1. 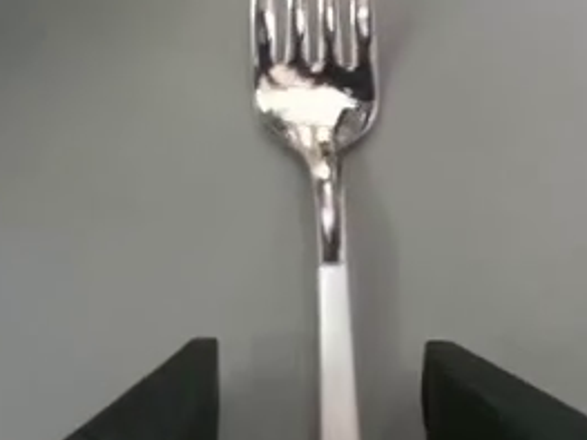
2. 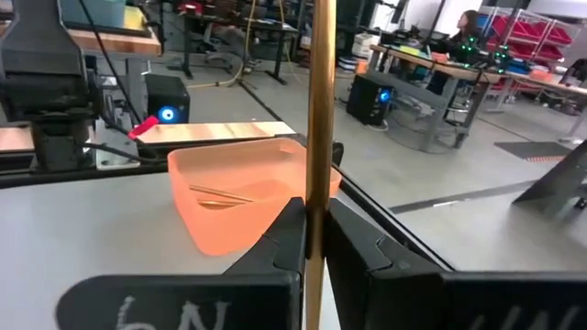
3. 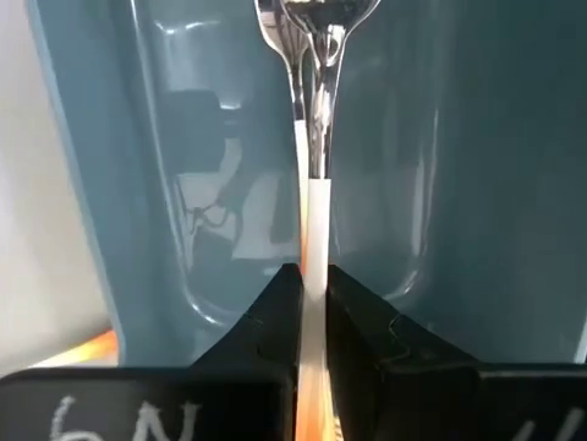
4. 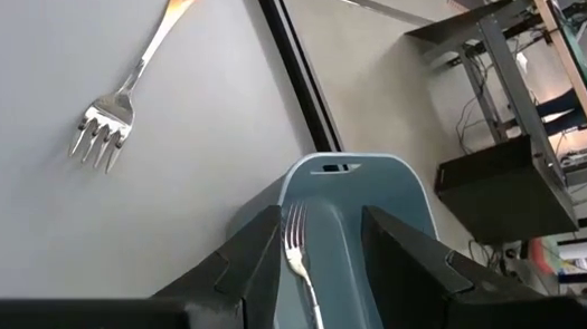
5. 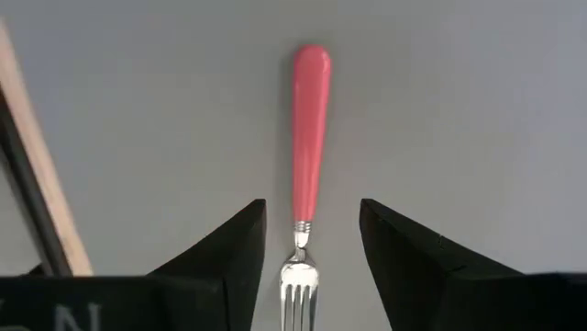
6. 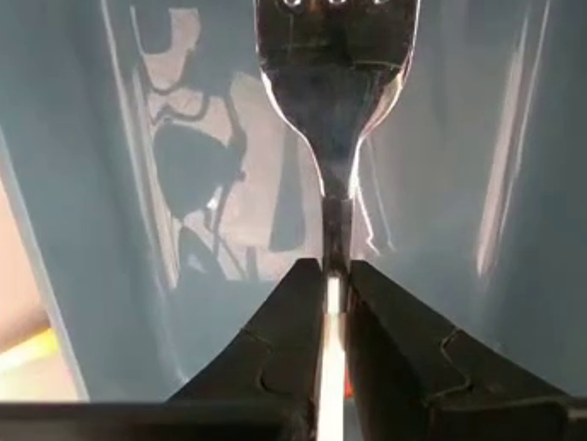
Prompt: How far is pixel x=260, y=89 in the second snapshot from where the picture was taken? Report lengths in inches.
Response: 152.1 inches, roughly.

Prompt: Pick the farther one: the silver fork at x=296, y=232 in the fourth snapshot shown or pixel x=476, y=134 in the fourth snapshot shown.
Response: The farther one is pixel x=476, y=134 in the fourth snapshot shown.

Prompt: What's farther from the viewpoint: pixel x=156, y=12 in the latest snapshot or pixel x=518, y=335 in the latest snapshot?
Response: The farther one is pixel x=518, y=335 in the latest snapshot.

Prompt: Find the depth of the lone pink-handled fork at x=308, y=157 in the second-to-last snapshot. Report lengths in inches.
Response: 6.6 inches or so.

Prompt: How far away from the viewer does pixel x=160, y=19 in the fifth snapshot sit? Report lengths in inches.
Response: Approximately 6.0 inches.

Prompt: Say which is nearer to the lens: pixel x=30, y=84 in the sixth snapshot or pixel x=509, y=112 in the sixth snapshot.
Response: The nearer one is pixel x=30, y=84 in the sixth snapshot.

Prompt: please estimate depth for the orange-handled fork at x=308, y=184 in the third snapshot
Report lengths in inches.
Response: Maybe 3.9 inches.

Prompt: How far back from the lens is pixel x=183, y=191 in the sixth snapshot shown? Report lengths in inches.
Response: Looks like 6.9 inches.

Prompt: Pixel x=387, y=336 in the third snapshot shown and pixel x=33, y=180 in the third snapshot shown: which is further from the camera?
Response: Pixel x=33, y=180 in the third snapshot shown, it's more distant.

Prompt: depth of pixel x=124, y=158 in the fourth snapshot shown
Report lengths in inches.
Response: That's 8.8 inches.

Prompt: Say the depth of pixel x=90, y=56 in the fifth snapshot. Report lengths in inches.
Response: It's roughly 6.4 inches from the lens.

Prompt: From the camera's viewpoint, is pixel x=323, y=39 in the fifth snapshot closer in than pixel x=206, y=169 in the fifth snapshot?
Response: Yes

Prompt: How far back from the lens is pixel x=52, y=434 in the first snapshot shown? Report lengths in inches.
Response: Around 3.9 inches.

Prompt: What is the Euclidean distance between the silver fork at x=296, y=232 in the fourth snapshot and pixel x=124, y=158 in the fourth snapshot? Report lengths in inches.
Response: It comes to 5.5 inches.

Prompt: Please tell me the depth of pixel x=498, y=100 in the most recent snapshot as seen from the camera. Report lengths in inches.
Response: About 6.3 inches.

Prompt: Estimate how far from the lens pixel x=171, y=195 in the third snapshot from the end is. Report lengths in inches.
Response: The camera is 9.3 inches from pixel x=171, y=195 in the third snapshot from the end.

